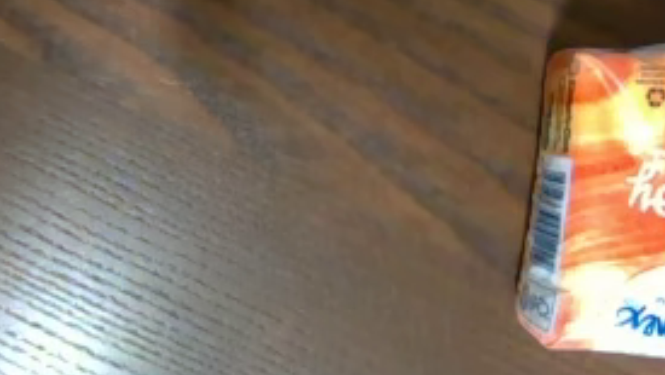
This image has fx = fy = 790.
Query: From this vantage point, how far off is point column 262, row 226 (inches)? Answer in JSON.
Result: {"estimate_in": 8.8}
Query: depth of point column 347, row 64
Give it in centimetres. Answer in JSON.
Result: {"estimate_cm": 22.0}
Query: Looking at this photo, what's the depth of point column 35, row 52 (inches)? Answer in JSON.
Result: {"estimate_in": 8.2}
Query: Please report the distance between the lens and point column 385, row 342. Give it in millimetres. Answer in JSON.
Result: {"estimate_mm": 234}
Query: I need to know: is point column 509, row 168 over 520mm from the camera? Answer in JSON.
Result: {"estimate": false}
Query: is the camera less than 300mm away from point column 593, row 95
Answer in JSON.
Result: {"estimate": true}
